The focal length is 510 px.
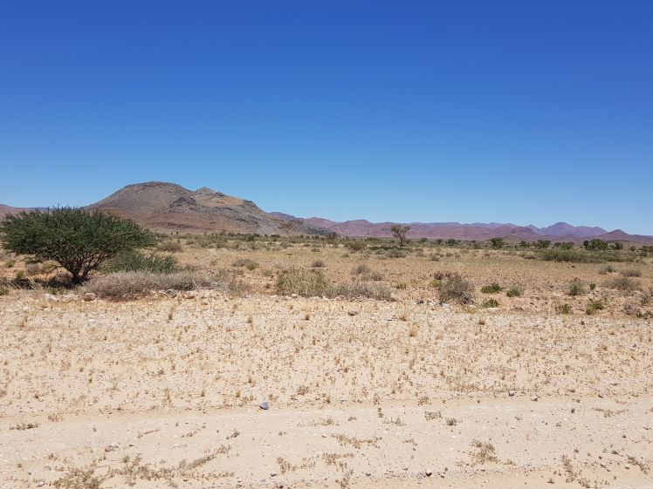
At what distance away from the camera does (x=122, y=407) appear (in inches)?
275

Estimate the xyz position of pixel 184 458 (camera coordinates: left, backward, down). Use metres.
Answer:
(1.57, -5.59, 2.37)

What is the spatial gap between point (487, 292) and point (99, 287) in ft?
44.9

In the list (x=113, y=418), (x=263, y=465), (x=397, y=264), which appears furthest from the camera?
(x=397, y=264)

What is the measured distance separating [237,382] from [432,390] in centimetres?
311

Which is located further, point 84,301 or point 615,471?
point 84,301

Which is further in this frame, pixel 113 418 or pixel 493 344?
pixel 493 344

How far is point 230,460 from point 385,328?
6599 mm

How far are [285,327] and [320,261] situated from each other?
19675 mm

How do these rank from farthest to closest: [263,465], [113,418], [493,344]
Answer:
[493,344] > [113,418] > [263,465]

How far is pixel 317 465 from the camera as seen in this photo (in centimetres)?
560

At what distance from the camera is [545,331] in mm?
12044

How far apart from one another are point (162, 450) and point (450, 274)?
2115 cm

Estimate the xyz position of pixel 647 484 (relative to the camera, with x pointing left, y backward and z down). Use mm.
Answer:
(-3461, -5514, 2592)

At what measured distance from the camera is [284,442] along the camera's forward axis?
6.13 meters

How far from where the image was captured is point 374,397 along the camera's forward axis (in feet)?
25.3

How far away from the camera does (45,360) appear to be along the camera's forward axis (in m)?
8.50

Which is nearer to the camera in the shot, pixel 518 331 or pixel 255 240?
pixel 518 331

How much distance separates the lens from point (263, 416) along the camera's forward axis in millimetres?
6918

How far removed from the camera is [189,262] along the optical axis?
27065 millimetres

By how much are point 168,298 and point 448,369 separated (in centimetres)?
837

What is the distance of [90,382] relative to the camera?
25.4ft

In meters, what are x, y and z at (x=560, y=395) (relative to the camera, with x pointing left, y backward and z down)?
(-3.72, -8.14, 2.41)
